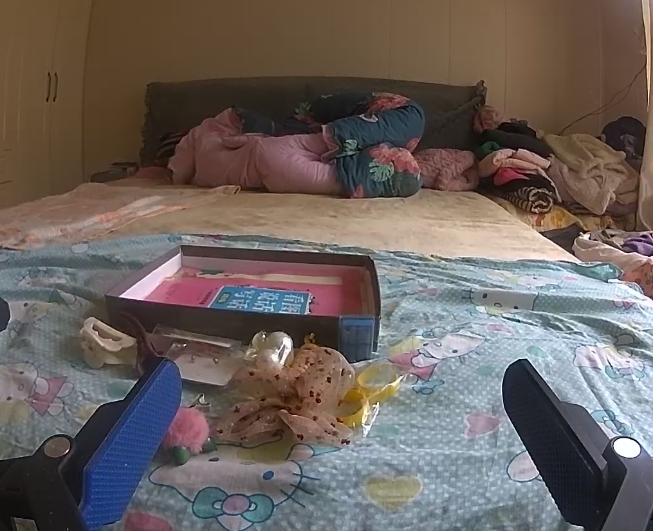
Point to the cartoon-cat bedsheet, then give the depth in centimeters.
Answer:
(411, 507), 21.2 centimeters

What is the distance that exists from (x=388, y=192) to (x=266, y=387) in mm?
1267

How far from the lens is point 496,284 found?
1.922 feet

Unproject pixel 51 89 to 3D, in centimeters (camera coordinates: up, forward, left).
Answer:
(126.7, 217.2, 204.2)

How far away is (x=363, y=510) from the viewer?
21.3cm

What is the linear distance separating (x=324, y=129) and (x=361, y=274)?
42.94 inches

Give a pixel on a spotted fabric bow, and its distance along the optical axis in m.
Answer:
[295,391], 0.291 m

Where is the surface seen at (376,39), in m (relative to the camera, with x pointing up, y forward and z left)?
(1.455, 2.241, -0.313)

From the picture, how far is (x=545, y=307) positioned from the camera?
1.615ft

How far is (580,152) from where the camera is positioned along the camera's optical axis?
1650mm

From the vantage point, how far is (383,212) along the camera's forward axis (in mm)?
1194

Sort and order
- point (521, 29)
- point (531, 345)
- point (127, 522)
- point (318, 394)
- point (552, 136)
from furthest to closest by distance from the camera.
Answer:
point (521, 29) → point (552, 136) → point (531, 345) → point (318, 394) → point (127, 522)

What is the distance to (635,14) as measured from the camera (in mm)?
1398

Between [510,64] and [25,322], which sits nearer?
[25,322]

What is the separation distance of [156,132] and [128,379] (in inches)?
95.67

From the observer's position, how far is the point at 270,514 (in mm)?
211

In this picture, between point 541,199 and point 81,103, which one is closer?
point 541,199

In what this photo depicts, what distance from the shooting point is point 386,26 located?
7.240ft

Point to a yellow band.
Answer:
(376, 384)

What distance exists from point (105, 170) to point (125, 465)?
320.0cm
